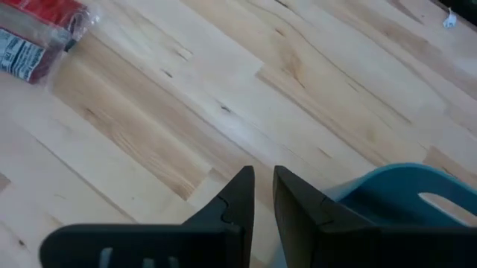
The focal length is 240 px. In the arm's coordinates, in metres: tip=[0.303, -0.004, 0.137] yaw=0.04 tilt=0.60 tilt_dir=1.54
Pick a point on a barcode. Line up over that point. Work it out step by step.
Barcode: pixel (20, 53)
Where the gripper would land: (242, 185)
Gap right in the picture ≈ -0.232 m
Gap up in the picture ≈ 0.131 m
Picture right, in the arm's axes = (cos(yaw), sin(yaw)) = (cos(0.04), sin(0.04)) = (0.999, 0.040)
Picture up, in the arm's axes = (-sin(yaw), cos(yaw)) = (-0.040, 0.999)
Move = gap right · picture right + gap up · picture up = -0.232 · (0.999, 0.040) + 0.131 · (-0.040, 0.999) = (-0.237, 0.122) m
New position = tip + move = (0.303, -0.004) + (-0.237, 0.122) = (0.066, 0.118) m
Distance to move = √((-0.237)² + 0.122²) = 0.267 m
Lined up to begin with (within 0.02 m)? 0.267 ≥ 0.02, so no
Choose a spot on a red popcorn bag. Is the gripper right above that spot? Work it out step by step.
Red popcorn bag: pixel (43, 24)
Where the gripper would land: (242, 185)
Gap right in the picture ≈ -0.225 m
Gap up in the picture ≈ 0.175 m
Picture right, in the arm's axes = (cos(yaw), sin(yaw)) = (cos(0.04), sin(0.04)) = (0.999, 0.040)
Picture up, in the arm's axes = (-sin(yaw), cos(yaw)) = (-0.040, 0.999)
Move = gap right · picture right + gap up · picture up = -0.225 · (0.999, 0.040) + 0.175 · (-0.040, 0.999) = (-0.232, 0.166) m
New position = tip + move = (0.303, -0.004) + (-0.232, 0.166) = (0.071, 0.162) m
Distance to move = √((-0.232)² + 0.166²) = 0.285 m
Lined up (within 0.02 m)? 0.285 ≥ 0.02, so no
